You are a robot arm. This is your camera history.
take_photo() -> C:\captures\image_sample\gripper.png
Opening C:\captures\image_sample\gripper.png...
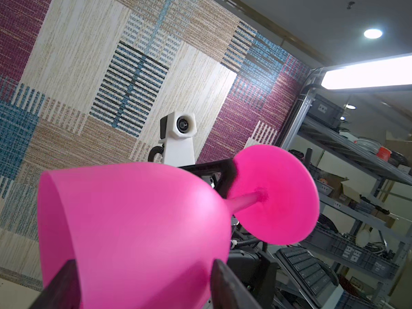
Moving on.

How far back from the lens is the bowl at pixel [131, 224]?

8.7 centimeters

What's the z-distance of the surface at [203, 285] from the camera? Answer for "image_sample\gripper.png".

10.6 centimeters

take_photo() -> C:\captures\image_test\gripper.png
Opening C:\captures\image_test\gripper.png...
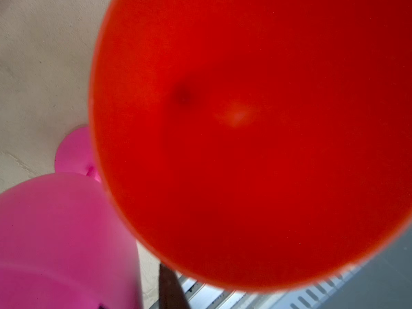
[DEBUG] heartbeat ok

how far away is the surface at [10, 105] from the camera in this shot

17.2 centimeters

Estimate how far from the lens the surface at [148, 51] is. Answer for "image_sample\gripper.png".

62.7 centimeters

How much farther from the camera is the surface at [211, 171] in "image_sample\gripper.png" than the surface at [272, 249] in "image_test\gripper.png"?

16.8 centimeters

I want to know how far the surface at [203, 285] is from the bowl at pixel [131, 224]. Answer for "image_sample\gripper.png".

4.2 centimeters

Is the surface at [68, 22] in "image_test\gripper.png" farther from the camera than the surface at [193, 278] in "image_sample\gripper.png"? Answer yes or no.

yes

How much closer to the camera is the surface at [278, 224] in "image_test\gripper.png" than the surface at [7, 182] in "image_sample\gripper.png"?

46.4 centimeters

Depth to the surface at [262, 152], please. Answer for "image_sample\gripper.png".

20.5 centimeters

